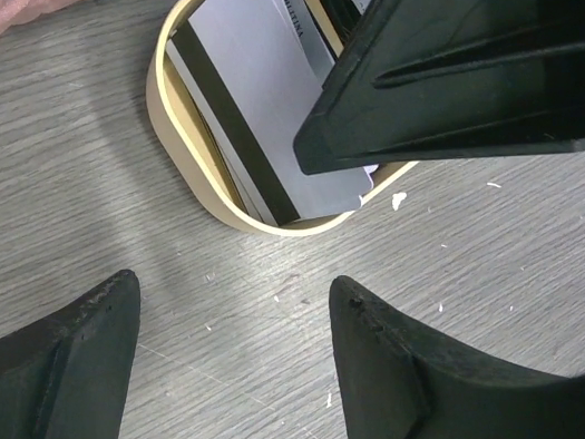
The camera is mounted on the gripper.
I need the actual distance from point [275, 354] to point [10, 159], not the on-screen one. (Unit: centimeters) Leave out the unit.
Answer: 14.2
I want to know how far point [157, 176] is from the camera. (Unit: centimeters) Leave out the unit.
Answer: 20.4
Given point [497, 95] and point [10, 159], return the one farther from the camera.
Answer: point [10, 159]
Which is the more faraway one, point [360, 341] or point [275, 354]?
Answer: point [275, 354]
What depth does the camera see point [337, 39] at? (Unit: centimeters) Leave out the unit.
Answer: 19.7
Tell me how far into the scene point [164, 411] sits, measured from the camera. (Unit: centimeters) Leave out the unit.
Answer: 20.1
